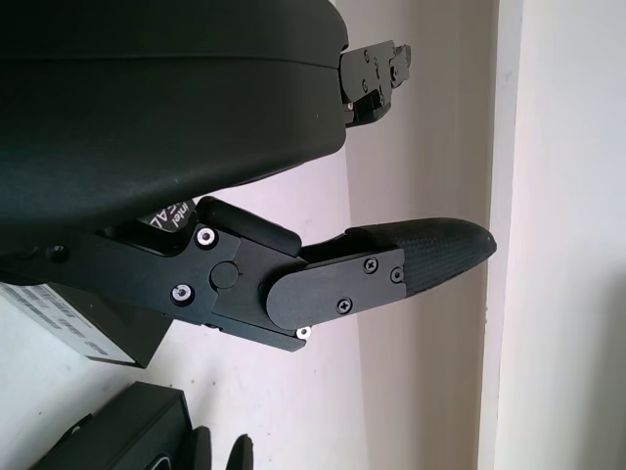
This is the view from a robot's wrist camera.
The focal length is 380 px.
Operator: depth from camera for the spot at (74,306)
Roughly is fine. Don't use digits.
Robot: fifteen centimetres
Operator: depth from camera for the lid located at (89,328)
Roughly is fine. Don't use digits.
Robot: sixteen centimetres
Operator: Can you tell if the spot at (28,340) is closer to the camera than the spot at (571,104)? Return a boolean.
Robot: true
Operator: How far is the spot at (446,57) from me, looking through this camera? Roughly is fine. Don't use digits.
Robot: forty-six centimetres
Operator: between the spot at (581,122) and the spot at (543,322) which is further from camera
Robot: the spot at (543,322)
Operator: Distance of the spot at (480,177) from the lens? Roughly is fine. Don't use digits.
Robot: fifty centimetres
